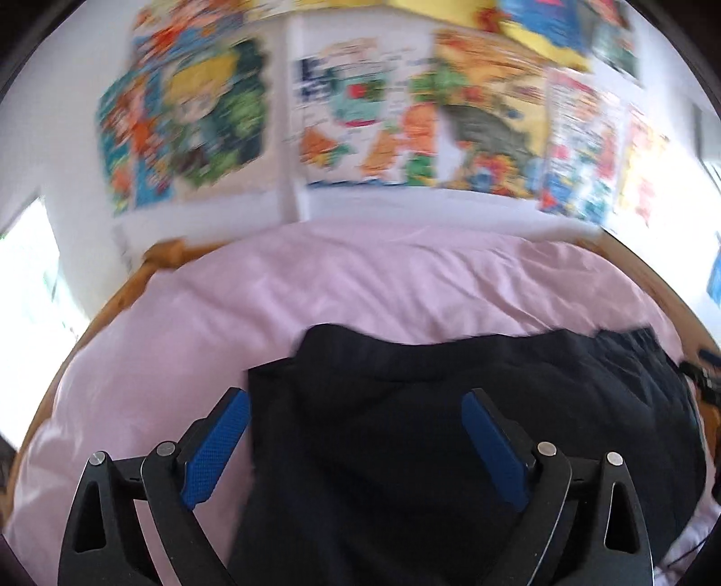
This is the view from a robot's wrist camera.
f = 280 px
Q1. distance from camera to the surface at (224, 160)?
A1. About 46.5 cm from the camera.

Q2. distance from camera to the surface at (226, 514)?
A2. About 15.0 cm from the camera.

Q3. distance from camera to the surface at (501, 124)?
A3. About 41.2 cm from the camera.

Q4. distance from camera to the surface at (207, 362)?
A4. About 25.4 cm from the camera.

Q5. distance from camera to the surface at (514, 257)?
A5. About 47.1 cm from the camera.

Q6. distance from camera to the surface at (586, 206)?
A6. About 49.7 cm from the camera.

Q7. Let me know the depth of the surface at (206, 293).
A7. About 33.6 cm.

